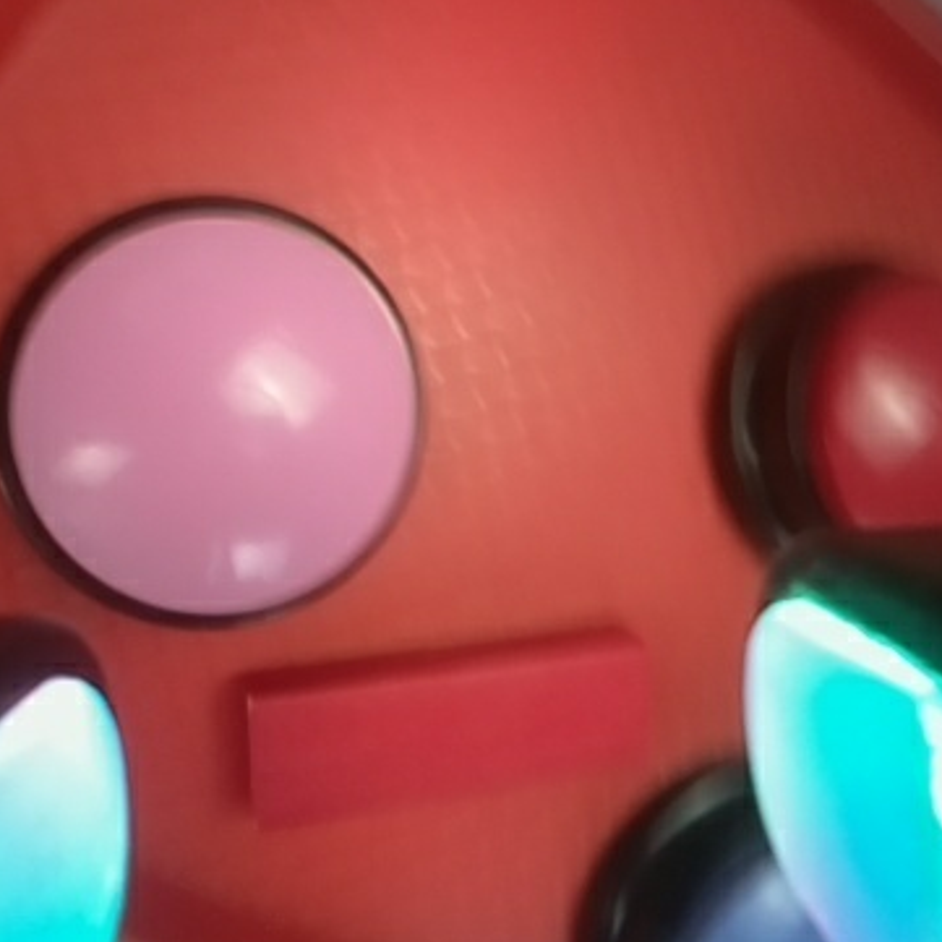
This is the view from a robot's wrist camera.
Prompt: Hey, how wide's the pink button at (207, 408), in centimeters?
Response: 7.3 cm

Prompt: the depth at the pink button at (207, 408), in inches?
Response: 5.9 in

